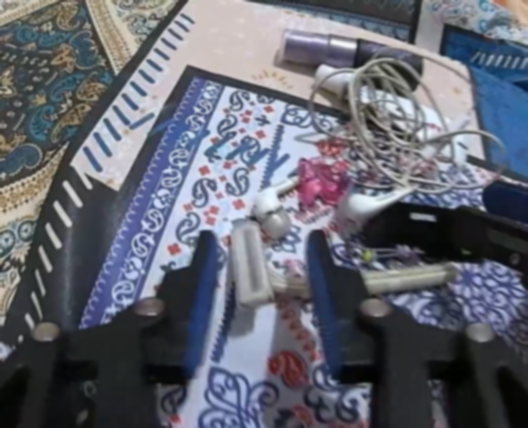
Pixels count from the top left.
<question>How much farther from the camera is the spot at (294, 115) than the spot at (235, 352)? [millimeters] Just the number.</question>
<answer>48</answer>
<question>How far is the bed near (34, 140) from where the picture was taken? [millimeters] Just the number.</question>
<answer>140</answer>
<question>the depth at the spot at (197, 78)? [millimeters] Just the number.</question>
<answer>167</answer>
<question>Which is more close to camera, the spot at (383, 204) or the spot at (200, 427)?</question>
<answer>spot at (200, 427)</answer>
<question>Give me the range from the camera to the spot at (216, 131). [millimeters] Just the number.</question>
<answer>155</answer>
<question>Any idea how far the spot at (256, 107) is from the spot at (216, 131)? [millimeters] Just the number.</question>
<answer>25</answer>
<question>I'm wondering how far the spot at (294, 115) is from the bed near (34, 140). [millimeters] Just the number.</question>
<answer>130</answer>
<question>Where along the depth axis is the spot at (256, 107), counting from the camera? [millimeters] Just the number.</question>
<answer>165</answer>
